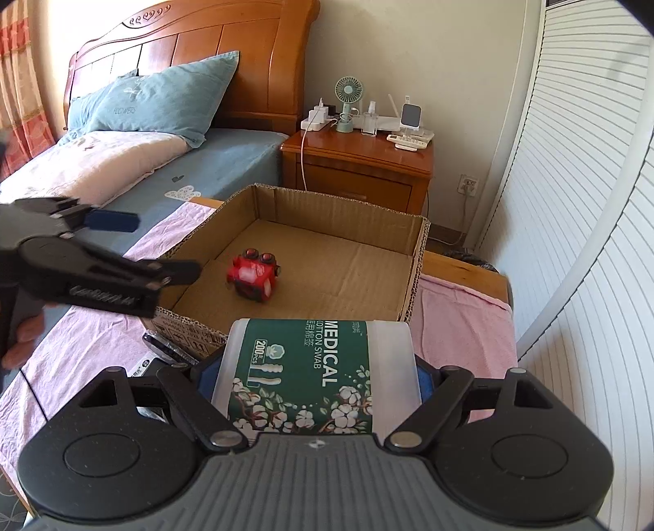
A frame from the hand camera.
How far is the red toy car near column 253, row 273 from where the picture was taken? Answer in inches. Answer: Approximately 12.6 inches.
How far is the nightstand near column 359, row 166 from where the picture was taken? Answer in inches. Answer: Approximately 34.0 inches.
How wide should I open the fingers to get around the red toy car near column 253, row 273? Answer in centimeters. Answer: Probably around 5.2 centimeters.
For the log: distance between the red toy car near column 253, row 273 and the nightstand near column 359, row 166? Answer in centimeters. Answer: Straight line: 66.6 centimeters.
